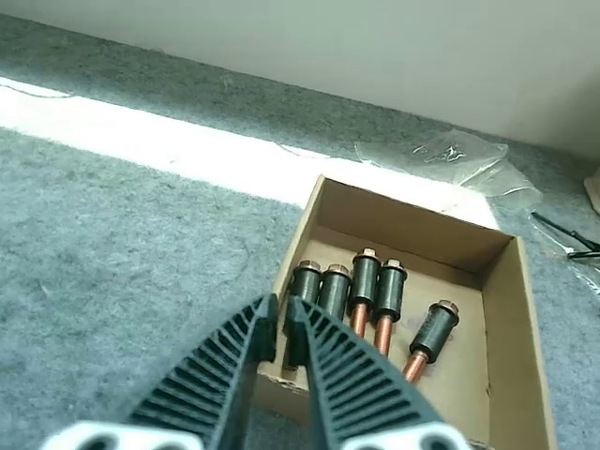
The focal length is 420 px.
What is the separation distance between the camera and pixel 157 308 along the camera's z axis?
0.265m

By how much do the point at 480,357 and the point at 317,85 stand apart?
0.336 m

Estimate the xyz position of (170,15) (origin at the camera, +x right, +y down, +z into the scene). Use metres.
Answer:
(-0.151, -0.225, 0.453)

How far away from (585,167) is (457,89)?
0.577 ft

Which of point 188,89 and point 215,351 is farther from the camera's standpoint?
point 188,89

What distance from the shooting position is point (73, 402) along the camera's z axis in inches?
8.68

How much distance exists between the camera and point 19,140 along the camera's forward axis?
34.1 centimetres

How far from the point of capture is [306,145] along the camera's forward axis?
0.411 meters

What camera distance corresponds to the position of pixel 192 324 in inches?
10.32

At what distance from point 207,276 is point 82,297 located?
0.075 metres

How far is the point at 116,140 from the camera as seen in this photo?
36.4cm

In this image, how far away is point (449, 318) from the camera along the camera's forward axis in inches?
10.97

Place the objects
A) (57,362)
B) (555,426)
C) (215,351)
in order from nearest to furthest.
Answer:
(215,351)
(57,362)
(555,426)

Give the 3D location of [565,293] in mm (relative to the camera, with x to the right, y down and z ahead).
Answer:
(207, 55, 344)

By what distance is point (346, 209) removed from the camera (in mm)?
321

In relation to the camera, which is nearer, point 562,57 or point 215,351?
point 215,351

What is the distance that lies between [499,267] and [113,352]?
261 millimetres

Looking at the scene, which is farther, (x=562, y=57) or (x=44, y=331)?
(x=562, y=57)

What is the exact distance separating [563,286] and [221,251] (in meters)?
0.278

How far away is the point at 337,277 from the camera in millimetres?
284

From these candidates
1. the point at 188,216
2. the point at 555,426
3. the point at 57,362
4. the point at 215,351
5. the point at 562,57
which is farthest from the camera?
the point at 562,57

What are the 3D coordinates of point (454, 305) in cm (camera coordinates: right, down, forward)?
(9.7, 5.4, 28.7)

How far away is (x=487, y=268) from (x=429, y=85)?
9.27 inches
